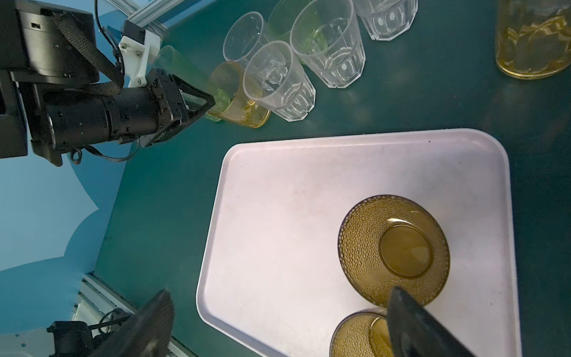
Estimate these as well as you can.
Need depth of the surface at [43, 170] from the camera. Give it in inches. 20.9
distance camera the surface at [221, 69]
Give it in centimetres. 37.6
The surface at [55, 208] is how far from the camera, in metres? 0.558
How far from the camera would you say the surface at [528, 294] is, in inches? 8.5
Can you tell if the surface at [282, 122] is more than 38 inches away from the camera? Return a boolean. False
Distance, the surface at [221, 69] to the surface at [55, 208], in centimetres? 54.7
